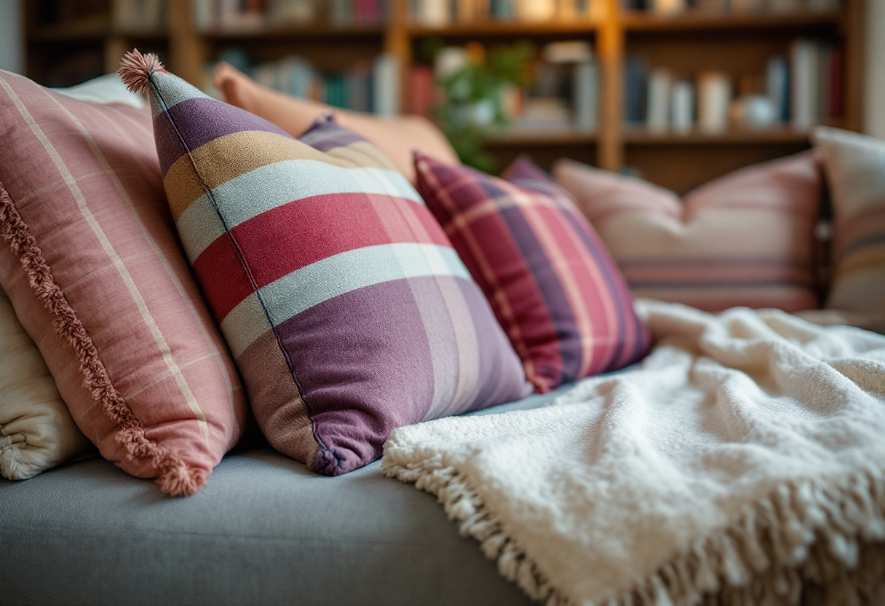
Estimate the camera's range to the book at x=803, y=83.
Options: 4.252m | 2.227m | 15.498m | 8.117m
2.227m
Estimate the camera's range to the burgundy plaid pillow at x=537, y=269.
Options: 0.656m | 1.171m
1.171m
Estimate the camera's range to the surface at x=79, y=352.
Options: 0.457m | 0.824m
0.824m
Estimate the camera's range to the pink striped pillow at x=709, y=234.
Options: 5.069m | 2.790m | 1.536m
1.536m
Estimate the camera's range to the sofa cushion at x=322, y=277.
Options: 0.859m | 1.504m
0.859m
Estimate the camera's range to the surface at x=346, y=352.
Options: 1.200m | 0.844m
0.844m
